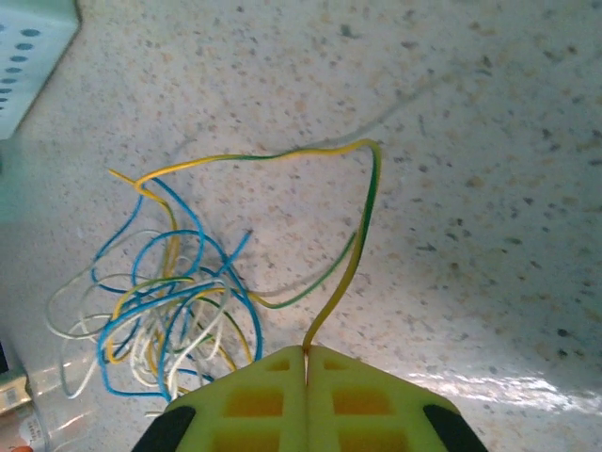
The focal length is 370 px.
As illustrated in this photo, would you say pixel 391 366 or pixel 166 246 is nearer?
pixel 391 366

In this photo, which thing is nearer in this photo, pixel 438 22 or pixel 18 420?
pixel 438 22

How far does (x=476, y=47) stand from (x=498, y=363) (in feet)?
0.269

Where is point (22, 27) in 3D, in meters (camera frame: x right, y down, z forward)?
(-0.149, -0.107, 0.194)

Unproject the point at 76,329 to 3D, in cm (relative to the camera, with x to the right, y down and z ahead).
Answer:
(-19.9, 8.8, 32.2)

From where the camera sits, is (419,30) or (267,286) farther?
(267,286)

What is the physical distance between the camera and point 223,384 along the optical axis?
7.2 centimetres

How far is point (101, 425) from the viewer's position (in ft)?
1.086

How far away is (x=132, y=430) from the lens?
0.284 meters

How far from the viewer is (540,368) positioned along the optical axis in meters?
0.093

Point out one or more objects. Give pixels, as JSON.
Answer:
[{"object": "yellow-green strand", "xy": [365, 216]}]

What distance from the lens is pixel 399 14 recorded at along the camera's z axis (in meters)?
0.099

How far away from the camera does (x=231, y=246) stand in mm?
162

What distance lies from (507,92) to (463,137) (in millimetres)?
14

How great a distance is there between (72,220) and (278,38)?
0.774ft

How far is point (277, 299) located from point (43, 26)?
0.645 feet

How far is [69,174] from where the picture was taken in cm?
26.7

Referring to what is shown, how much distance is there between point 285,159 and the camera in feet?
0.438
